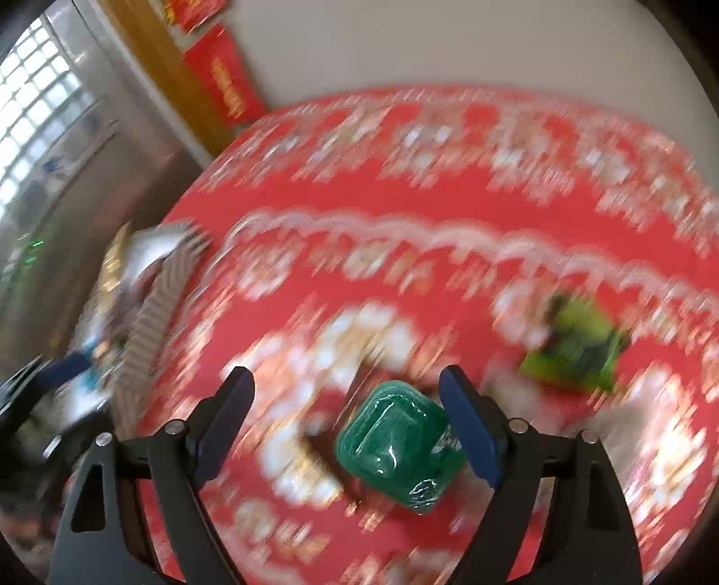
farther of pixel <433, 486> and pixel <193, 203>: Pixel <193, 203>
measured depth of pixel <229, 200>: 32.5 centimeters
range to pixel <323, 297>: 19.6 centimeters
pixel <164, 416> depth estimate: 19.1 centimeters
